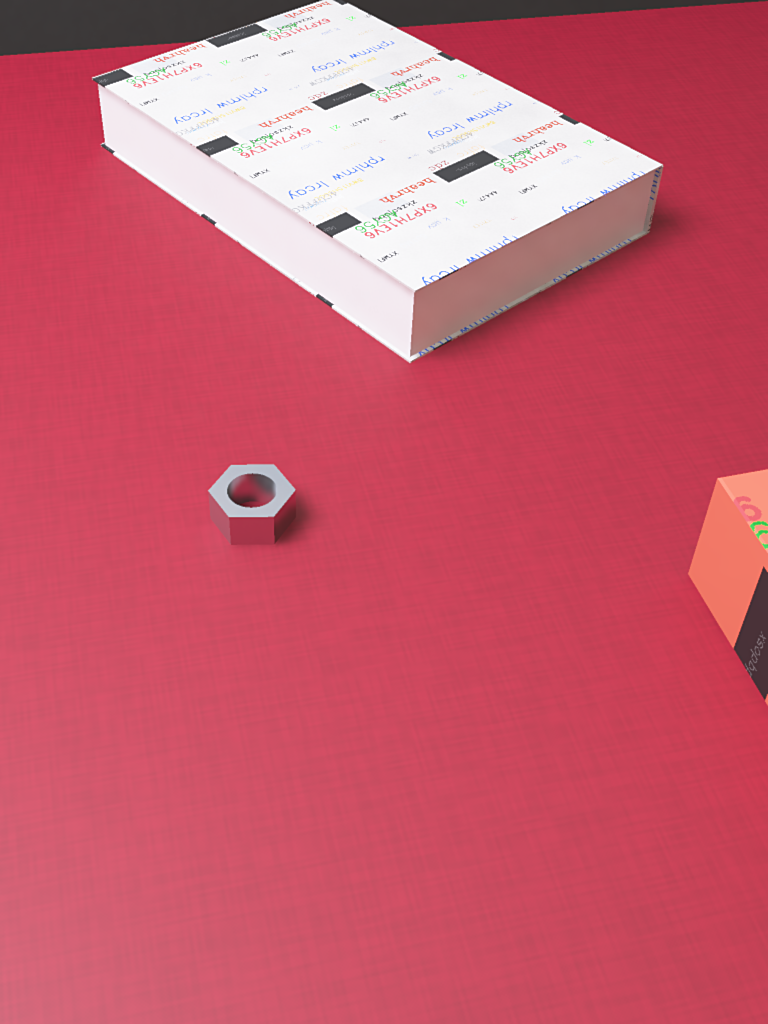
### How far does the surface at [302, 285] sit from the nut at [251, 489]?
13.1 centimeters.

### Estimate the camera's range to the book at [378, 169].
54.8 centimeters.

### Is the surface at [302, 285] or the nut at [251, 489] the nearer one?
The nut at [251, 489].

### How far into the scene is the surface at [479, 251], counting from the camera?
50.6 centimeters.

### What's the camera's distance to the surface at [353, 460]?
46.8 centimeters.

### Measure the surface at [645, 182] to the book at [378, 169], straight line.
11.8 centimeters.

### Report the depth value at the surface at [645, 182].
56.2 centimeters.

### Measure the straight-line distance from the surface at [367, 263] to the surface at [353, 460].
8.6 centimeters.

